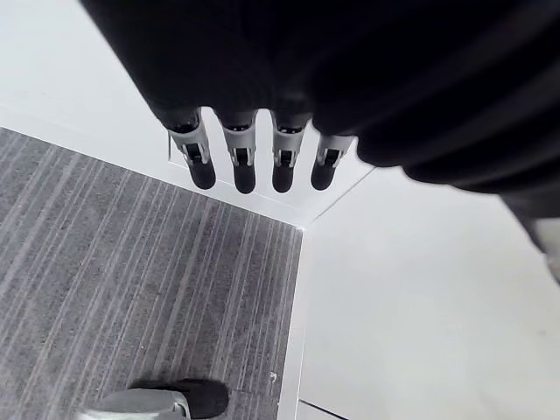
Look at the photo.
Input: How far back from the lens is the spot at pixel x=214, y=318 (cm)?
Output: About 61.5 centimetres.
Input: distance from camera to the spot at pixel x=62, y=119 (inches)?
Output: Maybe 22.2 inches.
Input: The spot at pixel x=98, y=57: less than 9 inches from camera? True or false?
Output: False
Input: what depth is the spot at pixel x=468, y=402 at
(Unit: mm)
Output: That's 226 millimetres.
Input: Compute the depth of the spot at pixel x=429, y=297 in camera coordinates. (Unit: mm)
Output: Depth: 292 millimetres.
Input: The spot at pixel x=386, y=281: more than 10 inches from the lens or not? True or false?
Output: True
